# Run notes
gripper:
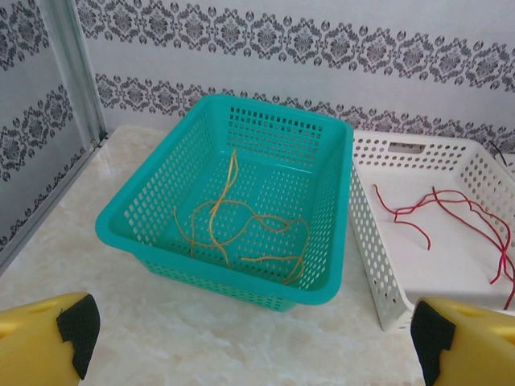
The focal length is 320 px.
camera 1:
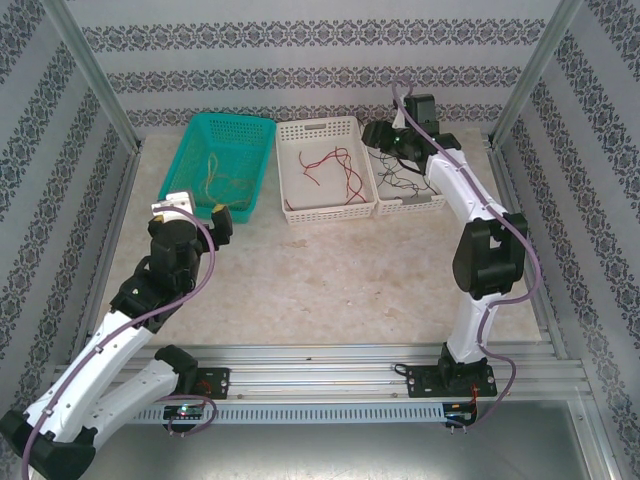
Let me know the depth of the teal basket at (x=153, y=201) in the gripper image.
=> about 418 mm
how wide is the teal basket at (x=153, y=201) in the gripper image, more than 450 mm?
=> no
